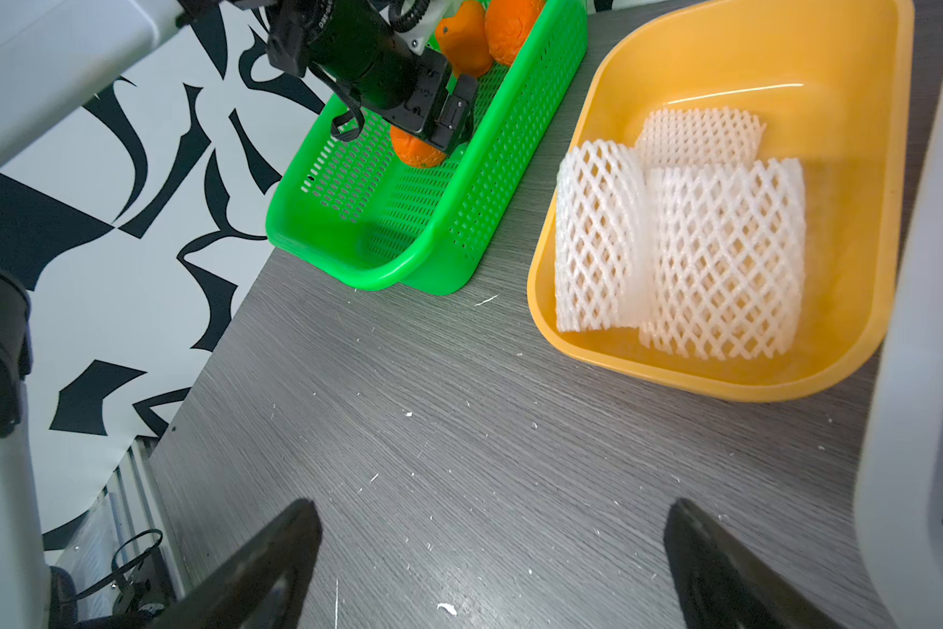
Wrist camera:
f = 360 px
Prompt: Should the yellow plastic tub near (x=797, y=54) be slid right or left to be centred horizontally, assuming the camera doesn't move?
Response: left

Prompt: If the gripper has to avoid the yellow plastic tub near (x=797, y=54), which way should it move vertically in the image, up or down?
Response: down

Prompt: To reach the green basket near (x=381, y=221), which way would the yellow plastic tub near (x=797, y=54) need to slide across the image, right or left?
Response: left

